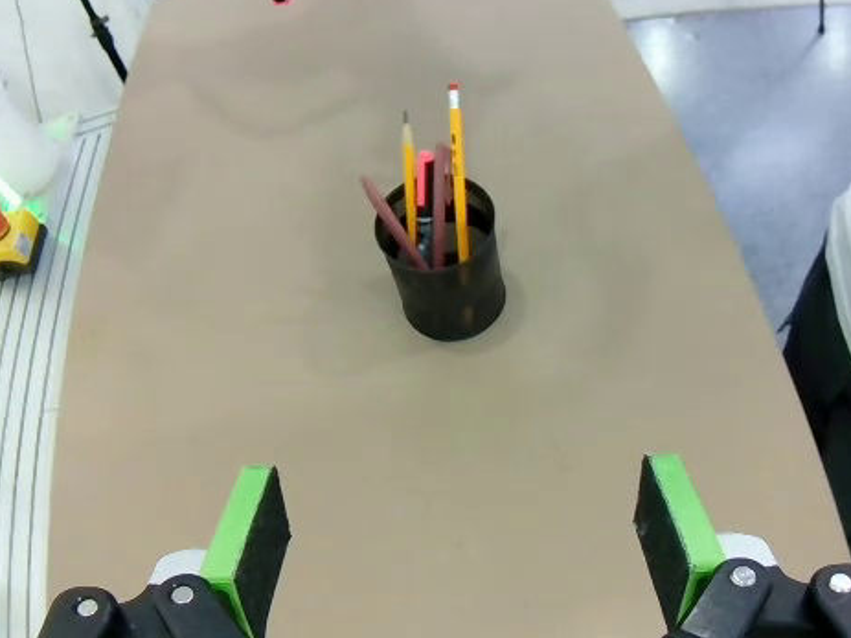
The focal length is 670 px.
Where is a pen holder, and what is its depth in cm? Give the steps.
Position in the image: (453, 302)
Edge pixels: (398, 286), (497, 248)
Span in the image = √((497 − 398)² + (286 − 248)²) = 106 px
Physical span ≈ 7.5 cm
Distance = focal length × physical span / span in the image = 670 × 7.5 / 106 = 47.4 cm
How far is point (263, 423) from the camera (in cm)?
48.9
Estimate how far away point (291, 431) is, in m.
0.483
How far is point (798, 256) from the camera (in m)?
1.557
